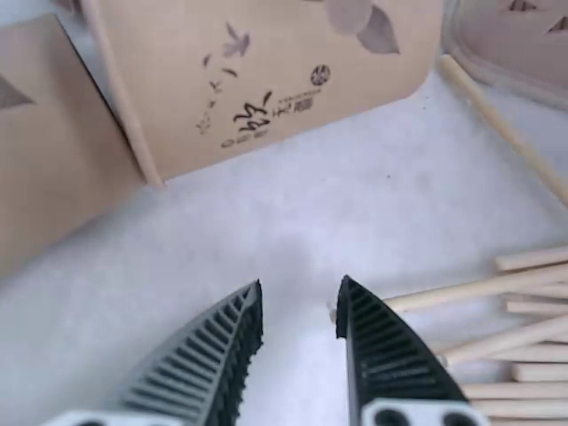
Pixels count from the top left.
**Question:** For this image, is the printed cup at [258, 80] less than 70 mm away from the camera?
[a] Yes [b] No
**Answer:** b

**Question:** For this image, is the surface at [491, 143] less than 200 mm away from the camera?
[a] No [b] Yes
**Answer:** b

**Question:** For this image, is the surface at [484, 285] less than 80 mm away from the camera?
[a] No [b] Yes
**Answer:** a

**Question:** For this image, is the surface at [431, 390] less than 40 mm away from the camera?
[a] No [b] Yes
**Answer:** a

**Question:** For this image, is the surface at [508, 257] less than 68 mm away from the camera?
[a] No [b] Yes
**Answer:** a

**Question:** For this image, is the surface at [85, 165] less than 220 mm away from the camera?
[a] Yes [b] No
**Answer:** a

